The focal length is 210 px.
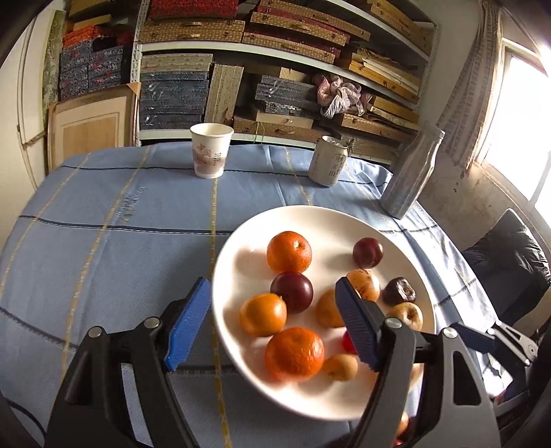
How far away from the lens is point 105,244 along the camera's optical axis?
199 millimetres

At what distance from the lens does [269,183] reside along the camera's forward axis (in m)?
0.373

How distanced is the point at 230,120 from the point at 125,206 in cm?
101.9

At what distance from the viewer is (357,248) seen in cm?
24.4

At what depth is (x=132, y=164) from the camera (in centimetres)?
33.3

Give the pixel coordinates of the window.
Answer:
[523,114]

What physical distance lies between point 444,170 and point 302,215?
1464 mm

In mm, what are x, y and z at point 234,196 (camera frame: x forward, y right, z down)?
(323, -58, -47)

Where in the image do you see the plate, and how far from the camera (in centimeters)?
[248,241], 22.2 centimeters

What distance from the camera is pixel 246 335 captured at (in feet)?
0.515

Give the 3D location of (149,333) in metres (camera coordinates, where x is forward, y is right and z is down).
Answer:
(0.063, -0.046, 0.040)

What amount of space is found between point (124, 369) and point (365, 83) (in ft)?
5.001

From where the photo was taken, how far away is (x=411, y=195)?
0.356m

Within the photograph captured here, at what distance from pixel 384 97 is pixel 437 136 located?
120.2 centimetres

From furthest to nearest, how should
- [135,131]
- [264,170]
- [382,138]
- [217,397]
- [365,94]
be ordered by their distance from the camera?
[382,138]
[365,94]
[135,131]
[264,170]
[217,397]

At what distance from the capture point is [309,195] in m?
0.371

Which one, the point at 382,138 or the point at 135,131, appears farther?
the point at 382,138

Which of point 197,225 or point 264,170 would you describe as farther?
point 264,170

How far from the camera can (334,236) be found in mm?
281
